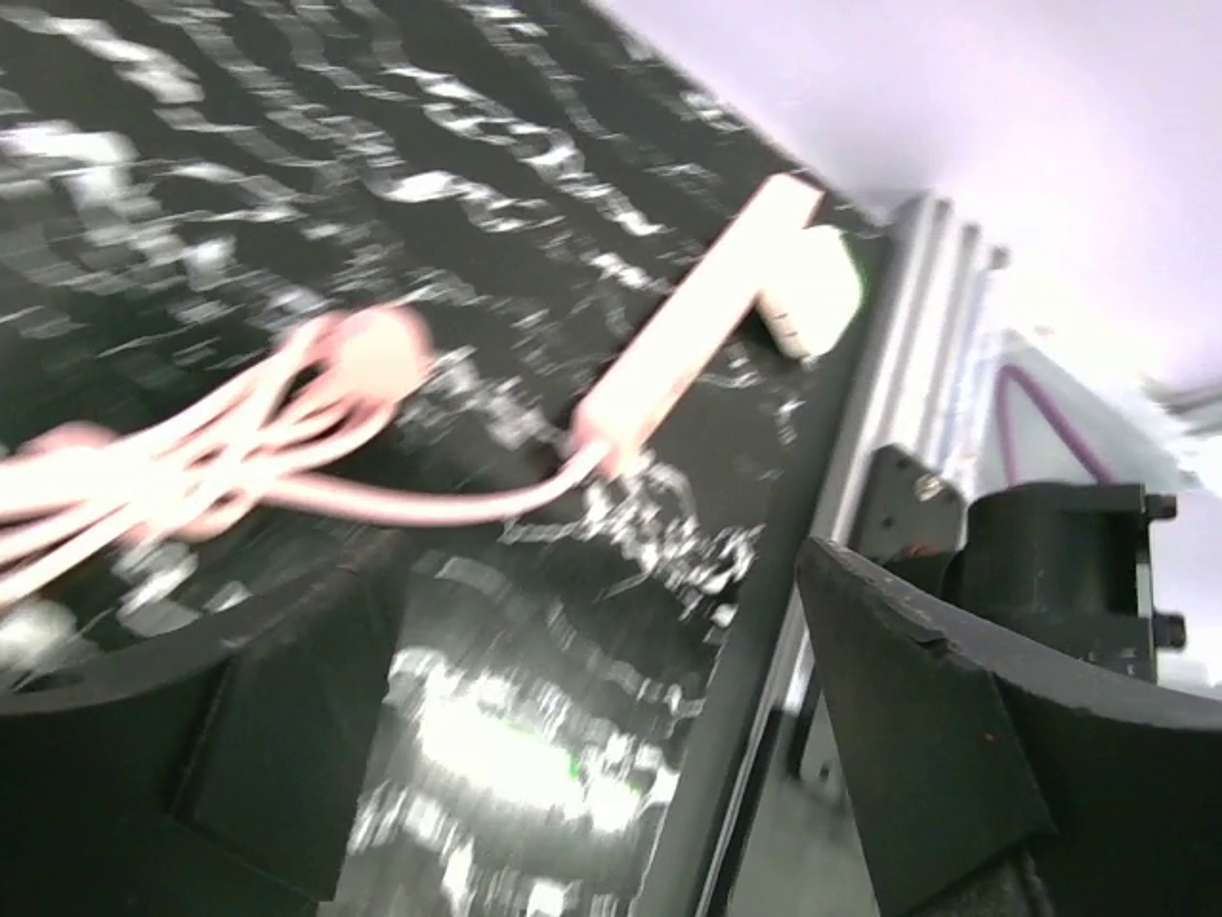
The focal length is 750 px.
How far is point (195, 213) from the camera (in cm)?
30.9
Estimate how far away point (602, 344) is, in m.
0.379
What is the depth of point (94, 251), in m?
0.289
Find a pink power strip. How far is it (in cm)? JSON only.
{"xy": [86, 488], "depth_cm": 24.0}
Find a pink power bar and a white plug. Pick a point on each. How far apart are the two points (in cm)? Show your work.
Pink power bar: at (631, 402), depth ≈ 32.8 cm
White plug: at (808, 304), depth ≈ 41.5 cm
Difference across the image ≈ 11.9 cm
Depth difference = 41.5 - 32.8 = 8.7 cm
Straight-line distance = √(difference across the image² + depth difference²) = √(11.9² + 8.7²) = 14.7 cm
